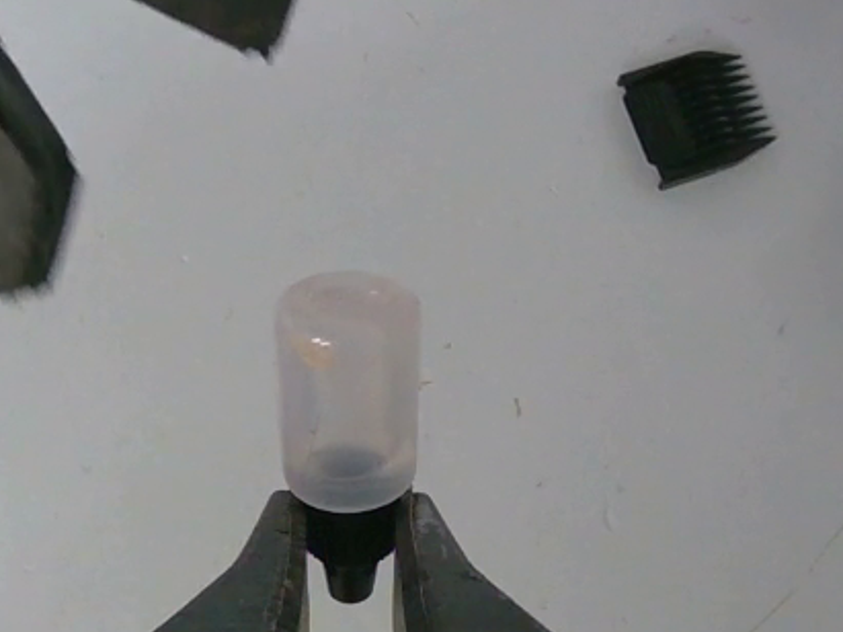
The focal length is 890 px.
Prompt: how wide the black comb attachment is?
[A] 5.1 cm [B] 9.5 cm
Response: [A]

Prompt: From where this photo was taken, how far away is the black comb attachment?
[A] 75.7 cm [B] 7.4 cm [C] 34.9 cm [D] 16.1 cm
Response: [C]

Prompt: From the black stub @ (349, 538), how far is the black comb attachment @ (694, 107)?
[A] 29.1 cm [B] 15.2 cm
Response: [A]

